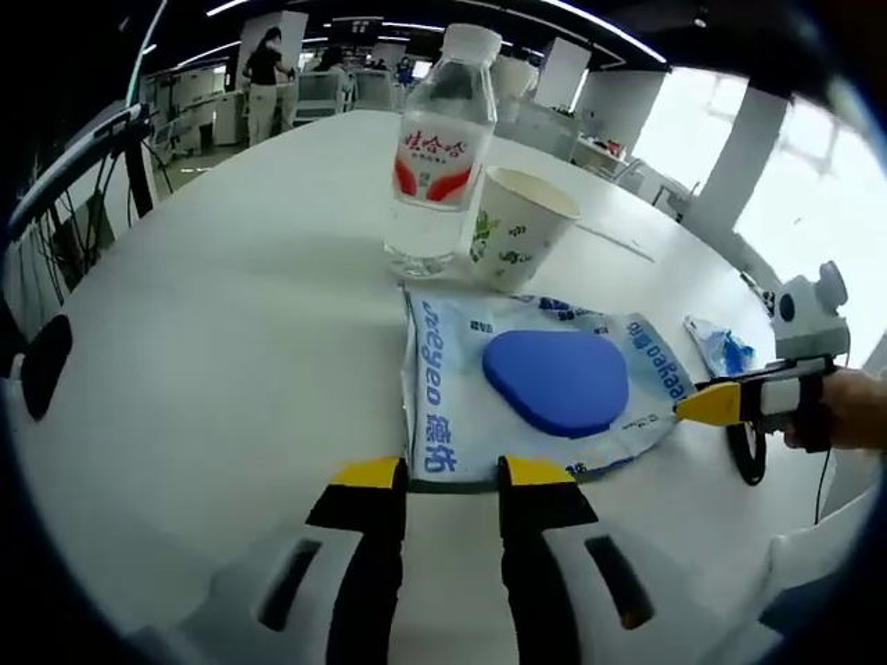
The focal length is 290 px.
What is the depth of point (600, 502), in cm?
12.8
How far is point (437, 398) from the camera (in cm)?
13.6
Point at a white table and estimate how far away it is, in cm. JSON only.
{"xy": [208, 347], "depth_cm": 13.1}
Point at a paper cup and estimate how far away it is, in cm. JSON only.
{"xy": [520, 226], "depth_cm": 17.6}
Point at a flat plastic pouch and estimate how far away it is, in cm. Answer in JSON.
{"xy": [534, 395], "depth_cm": 15.2}
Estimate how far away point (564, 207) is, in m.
0.19
